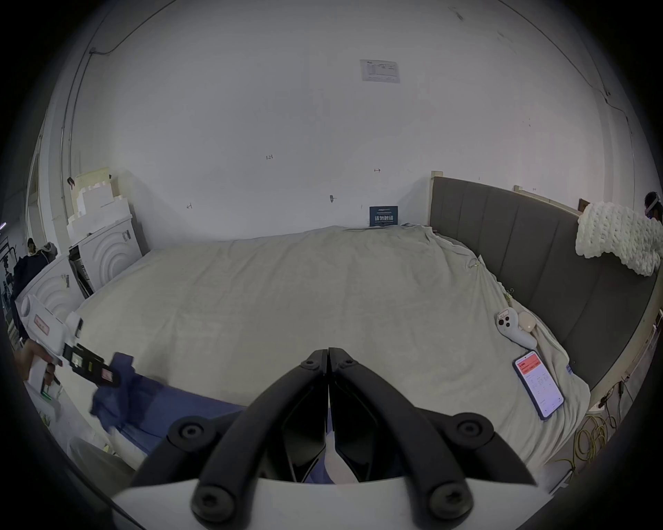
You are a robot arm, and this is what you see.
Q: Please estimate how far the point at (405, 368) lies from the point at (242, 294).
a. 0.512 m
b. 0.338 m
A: a. 0.512 m
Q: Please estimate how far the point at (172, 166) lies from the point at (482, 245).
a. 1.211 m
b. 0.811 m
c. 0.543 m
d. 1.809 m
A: d. 1.809 m
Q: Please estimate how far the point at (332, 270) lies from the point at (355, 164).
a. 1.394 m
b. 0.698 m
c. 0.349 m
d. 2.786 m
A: b. 0.698 m
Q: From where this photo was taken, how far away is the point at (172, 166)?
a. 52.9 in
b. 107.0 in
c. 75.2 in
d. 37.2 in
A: d. 37.2 in
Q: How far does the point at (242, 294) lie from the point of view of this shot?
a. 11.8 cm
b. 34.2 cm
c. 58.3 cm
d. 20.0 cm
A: c. 58.3 cm
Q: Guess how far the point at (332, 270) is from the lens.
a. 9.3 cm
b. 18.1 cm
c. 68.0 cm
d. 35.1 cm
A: c. 68.0 cm
